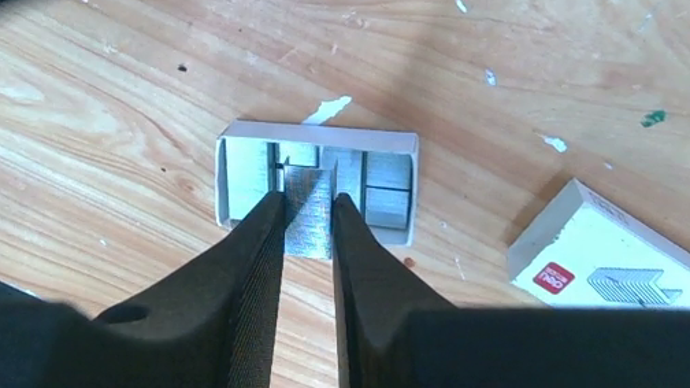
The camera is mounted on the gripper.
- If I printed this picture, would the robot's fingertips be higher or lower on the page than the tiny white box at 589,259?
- higher
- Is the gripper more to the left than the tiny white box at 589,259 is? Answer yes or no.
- yes
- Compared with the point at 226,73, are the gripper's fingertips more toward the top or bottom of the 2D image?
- bottom
